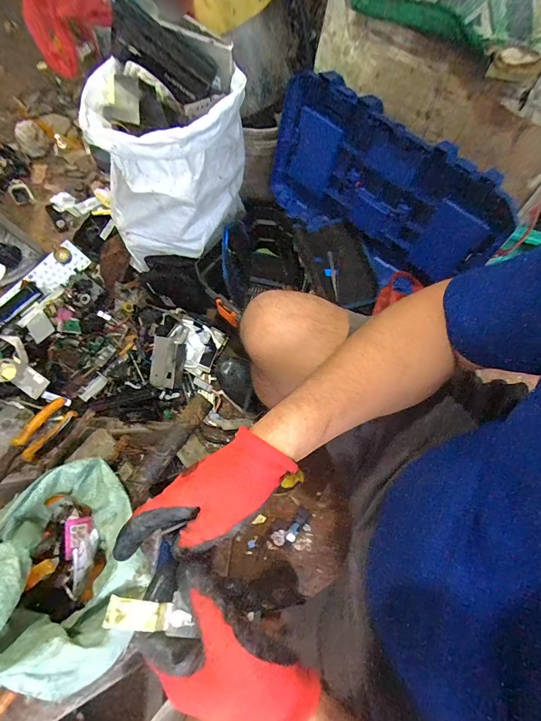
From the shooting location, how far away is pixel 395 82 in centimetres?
60.3

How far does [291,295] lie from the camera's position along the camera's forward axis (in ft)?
1.413

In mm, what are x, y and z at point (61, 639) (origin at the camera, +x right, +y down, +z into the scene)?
(-207, 277, 345)

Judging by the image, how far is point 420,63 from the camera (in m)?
0.567

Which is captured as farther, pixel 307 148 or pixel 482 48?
pixel 307 148

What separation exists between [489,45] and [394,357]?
0.485 m

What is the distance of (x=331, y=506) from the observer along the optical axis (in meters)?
0.824

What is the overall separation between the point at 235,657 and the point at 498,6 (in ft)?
2.503

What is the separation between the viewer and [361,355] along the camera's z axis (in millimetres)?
343

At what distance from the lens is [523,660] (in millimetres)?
310

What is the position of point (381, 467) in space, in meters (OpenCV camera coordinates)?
(0.138, 0.132, 0.433)

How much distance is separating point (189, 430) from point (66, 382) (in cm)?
59.3

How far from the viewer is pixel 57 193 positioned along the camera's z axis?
1.124m

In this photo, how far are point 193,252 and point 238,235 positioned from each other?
0.156 m

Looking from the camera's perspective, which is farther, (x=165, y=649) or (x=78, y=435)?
(x=78, y=435)

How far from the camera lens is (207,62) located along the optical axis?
63.3 cm

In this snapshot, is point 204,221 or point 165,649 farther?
point 204,221

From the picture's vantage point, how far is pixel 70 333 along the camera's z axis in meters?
0.961

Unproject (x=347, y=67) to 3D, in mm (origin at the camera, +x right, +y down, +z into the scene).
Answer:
(136, -512, 644)

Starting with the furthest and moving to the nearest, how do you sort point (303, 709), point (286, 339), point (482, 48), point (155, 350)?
1. point (155, 350)
2. point (482, 48)
3. point (286, 339)
4. point (303, 709)

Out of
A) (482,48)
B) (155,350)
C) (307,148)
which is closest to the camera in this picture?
(482,48)

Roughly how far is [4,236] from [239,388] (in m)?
0.718

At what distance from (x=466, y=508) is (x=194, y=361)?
68.8 cm
